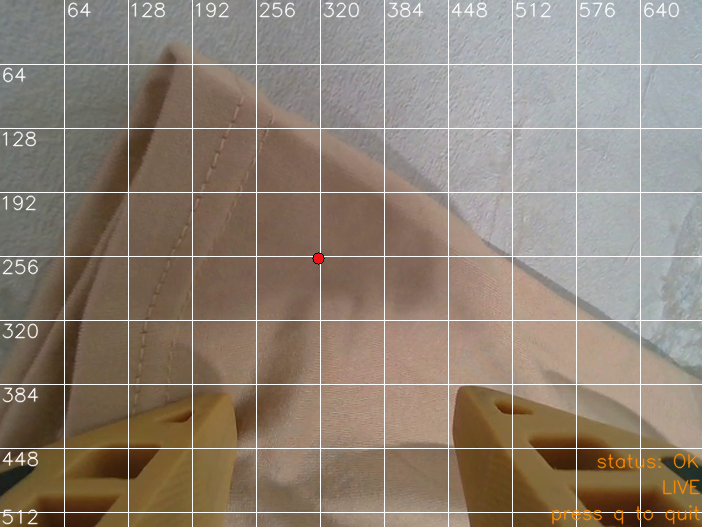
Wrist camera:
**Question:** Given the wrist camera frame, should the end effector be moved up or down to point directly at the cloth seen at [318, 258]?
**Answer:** Up.

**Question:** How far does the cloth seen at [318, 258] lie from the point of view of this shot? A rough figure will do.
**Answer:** 0.11 m.

